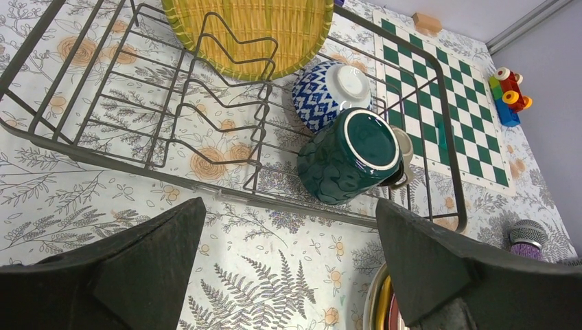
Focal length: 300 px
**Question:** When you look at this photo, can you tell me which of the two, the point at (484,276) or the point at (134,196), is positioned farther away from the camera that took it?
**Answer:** The point at (134,196).

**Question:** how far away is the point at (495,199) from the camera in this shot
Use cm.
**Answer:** Around 54.2 centimetres.

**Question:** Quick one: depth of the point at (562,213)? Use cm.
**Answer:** Around 62.8 centimetres.

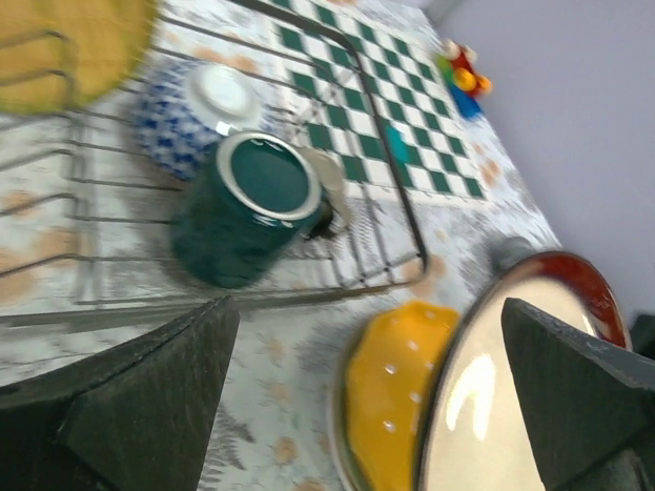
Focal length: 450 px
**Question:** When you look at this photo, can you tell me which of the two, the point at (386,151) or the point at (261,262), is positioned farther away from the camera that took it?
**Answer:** The point at (386,151).

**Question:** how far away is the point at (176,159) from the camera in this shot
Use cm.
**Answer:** Around 35.8 centimetres.

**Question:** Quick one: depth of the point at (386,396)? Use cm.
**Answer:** Around 36.5 centimetres.

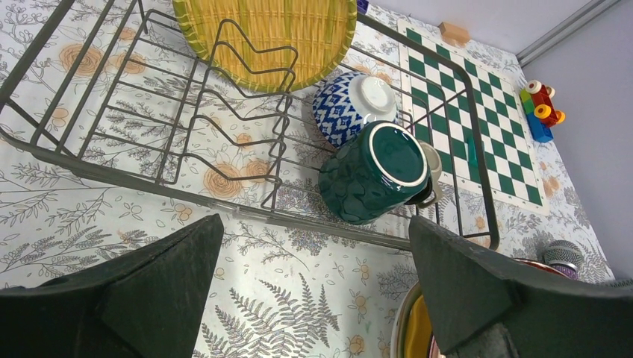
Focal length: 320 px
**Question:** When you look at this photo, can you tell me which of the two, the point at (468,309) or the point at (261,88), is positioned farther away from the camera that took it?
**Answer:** The point at (261,88).

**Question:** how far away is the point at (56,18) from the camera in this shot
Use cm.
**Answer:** Around 21.4 centimetres.

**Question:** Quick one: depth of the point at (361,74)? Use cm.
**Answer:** Around 38.8 centimetres.

